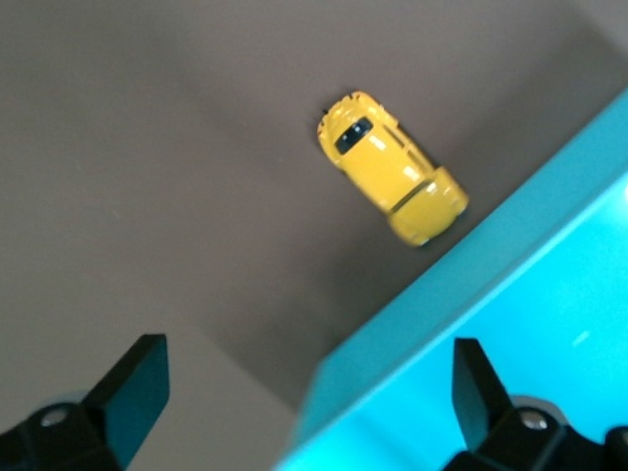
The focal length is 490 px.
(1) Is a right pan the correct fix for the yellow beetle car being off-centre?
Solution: Yes
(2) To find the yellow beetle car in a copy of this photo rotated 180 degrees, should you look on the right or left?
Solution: Left
